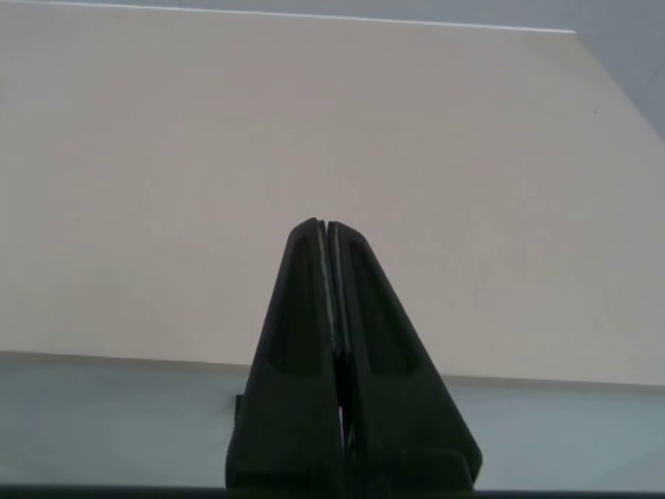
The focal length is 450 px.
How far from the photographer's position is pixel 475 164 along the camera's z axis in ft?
1.547

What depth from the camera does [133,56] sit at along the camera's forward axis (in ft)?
1.732

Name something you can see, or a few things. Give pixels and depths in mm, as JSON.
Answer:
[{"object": "bench", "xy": [265, 139], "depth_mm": 458}]

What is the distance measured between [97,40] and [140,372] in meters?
0.442

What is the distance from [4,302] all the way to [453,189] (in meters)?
0.389

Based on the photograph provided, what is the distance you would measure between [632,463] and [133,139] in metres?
0.581

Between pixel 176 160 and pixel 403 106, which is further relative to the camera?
pixel 403 106

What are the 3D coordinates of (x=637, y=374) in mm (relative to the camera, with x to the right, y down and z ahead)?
(216, 89, 344)

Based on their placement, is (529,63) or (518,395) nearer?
(518,395)

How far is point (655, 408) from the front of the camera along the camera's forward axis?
366 millimetres

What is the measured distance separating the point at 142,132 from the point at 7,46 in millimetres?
254

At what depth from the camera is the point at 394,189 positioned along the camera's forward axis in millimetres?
434

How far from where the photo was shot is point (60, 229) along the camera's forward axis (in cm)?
35.5

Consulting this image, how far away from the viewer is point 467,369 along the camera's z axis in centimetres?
32.9

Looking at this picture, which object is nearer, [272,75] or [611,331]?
[611,331]

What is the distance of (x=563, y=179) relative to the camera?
0.469 metres

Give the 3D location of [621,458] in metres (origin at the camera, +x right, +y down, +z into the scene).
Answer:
(0.273, 0.199, 0.458)

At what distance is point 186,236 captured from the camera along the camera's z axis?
14.54 inches
